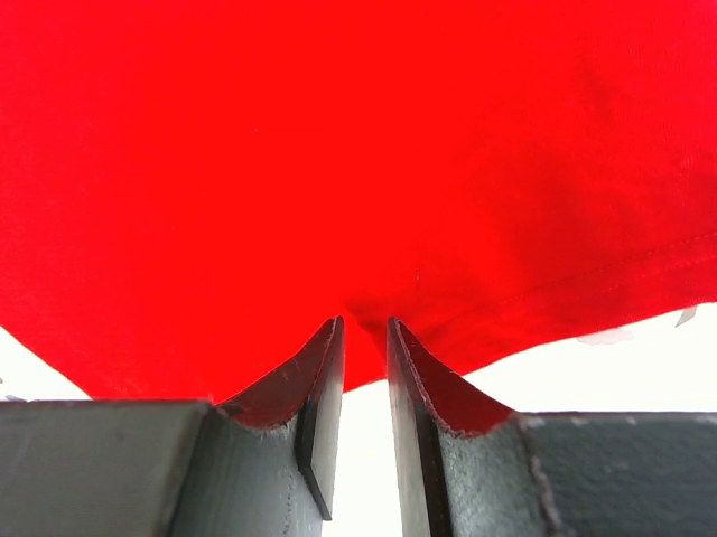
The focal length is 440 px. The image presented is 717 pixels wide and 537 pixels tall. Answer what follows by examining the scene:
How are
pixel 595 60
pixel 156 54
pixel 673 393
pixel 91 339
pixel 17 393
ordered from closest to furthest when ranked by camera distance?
pixel 595 60 → pixel 156 54 → pixel 673 393 → pixel 91 339 → pixel 17 393

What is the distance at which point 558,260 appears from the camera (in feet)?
0.466

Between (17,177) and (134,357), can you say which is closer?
(17,177)

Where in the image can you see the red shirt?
(336,133)

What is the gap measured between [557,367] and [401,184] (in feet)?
0.316

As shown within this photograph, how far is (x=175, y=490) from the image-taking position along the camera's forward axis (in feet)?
0.111

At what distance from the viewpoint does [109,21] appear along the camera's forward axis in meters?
0.131

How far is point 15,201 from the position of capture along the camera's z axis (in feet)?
0.598

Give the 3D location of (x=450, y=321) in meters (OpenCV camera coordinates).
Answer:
(0.032, 0.018, 0.168)

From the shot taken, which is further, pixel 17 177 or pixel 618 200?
pixel 17 177

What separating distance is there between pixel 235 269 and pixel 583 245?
0.128m

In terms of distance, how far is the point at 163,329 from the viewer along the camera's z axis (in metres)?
0.213

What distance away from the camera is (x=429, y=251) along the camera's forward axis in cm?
15.1

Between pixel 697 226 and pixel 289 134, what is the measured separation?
12.4 centimetres

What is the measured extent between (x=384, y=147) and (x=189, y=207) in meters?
0.079

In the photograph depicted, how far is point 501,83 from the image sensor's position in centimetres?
11.7

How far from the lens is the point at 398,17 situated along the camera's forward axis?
4.48 inches

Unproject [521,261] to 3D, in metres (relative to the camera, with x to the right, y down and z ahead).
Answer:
(0.051, -0.005, 0.146)
